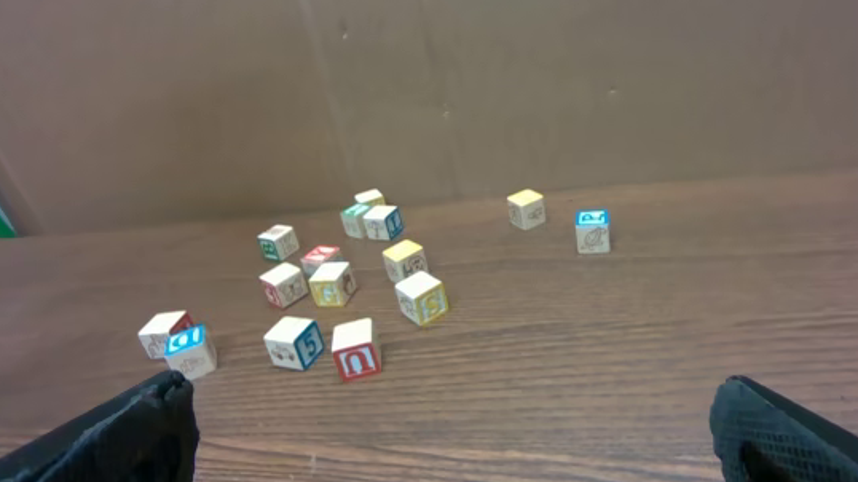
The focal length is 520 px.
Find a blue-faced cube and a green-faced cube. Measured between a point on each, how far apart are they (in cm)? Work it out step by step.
Blue-faced cube: pixel (592, 219), depth: about 48.0 cm
Green-faced cube: pixel (276, 241), depth: about 57.8 cm
Gap across the image: about 33.0 cm
Depth gap = 57.8 - 48.0 = 9.8 cm
Straight-line distance = sqrt(gap across the image^2 + depth gap^2) = sqrt(33.0^2 + 9.8^2) = 34.4 cm
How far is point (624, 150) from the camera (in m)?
0.595
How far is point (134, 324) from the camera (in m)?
0.519
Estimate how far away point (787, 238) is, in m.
0.450
